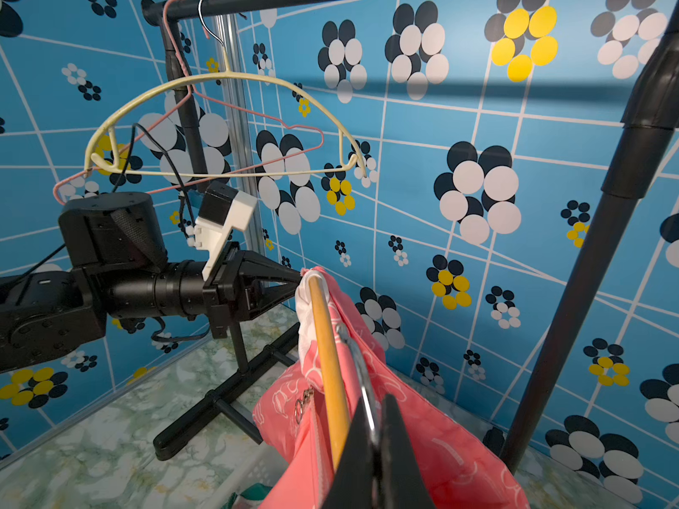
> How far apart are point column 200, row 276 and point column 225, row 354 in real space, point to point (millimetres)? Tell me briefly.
The distance is about 552 millimetres.
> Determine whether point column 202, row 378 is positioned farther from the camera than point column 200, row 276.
Yes
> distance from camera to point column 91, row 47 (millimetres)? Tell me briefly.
About 593 millimetres.
